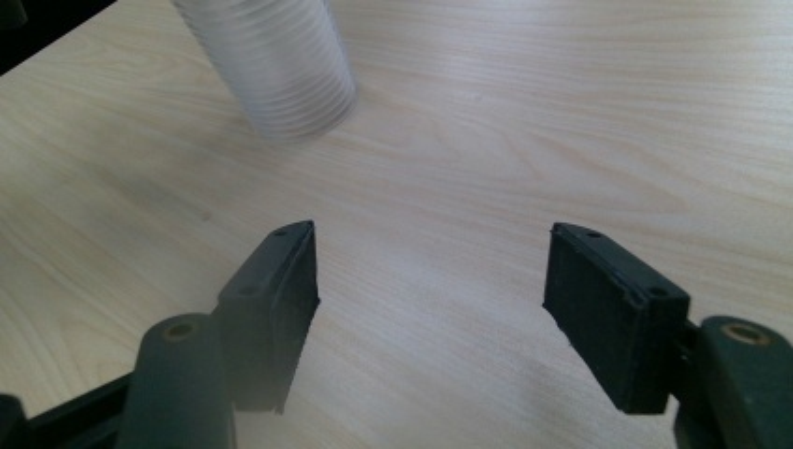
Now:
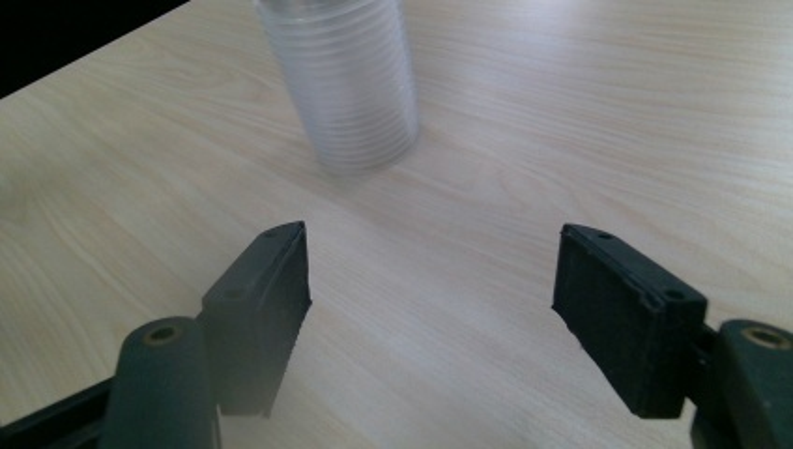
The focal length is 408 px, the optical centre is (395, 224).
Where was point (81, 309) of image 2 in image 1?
[29, 307]
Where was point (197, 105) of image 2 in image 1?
[140, 95]
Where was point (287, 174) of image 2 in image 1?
[228, 153]
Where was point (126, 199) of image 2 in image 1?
[72, 195]
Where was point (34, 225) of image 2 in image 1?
out of view
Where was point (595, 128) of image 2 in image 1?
[531, 71]
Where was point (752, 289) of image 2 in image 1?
[678, 210]
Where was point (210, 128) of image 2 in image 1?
[153, 116]
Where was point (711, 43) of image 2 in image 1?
out of view
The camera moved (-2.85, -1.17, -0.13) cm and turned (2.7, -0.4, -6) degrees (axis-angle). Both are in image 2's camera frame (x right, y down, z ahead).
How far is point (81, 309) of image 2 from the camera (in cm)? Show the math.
Match in image 1: (29, 307)
Lens distortion: small
Corrected for the turn = (29, 307) rotated by (-2.7, 0.4, 6) degrees = (23, 288)
Disparity in x = 23 - 81 = -58 px
Pixels from centre = 23 - 395 = -372 px
Depth = (focal length · move right - pixels from centre · move ahead) / disparity = (408 · (-2.85) - (-372) · (-0.13)) / (-58) = (-1162.8 - 48.36) / (-58) = -1211.16 / (-58) = 20.9 cm
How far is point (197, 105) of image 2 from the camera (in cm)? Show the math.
Match in image 1: (140, 95)
Lens distortion: small
Corrected for the turn = (140, 95) rotated by (-2.7, 0.4, 6) degrees = (161, 91)
Disparity in x = 161 - 197 = -36 px
Pixels from centre = 161 - 395 = -234 px
Depth = (focal length · move right - pixels from centre · move ahead) / disparity = (408 · (-2.85) - (-234) · (-0.13)) / (-36) = (-1162.8 - 30.42) / (-36) = -1193.22 / (-36) = 33.1 cm
